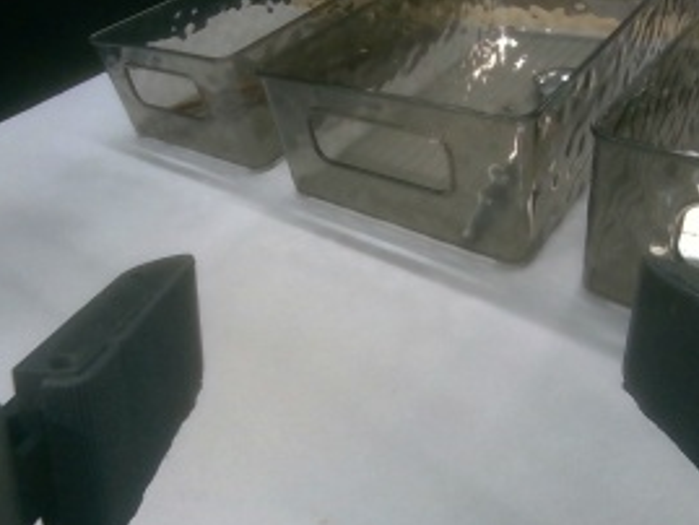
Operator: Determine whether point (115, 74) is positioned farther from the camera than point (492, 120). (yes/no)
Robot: yes
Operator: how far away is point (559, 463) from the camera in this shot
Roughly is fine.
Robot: 19 cm
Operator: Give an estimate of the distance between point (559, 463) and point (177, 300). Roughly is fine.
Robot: 15 cm
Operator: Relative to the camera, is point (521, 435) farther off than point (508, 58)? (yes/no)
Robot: no
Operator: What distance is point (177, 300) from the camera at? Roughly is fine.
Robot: 8 cm
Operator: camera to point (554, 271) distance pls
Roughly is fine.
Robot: 25 cm
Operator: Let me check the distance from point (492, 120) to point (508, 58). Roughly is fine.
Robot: 24 cm
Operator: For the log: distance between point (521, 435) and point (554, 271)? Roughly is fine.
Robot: 8 cm
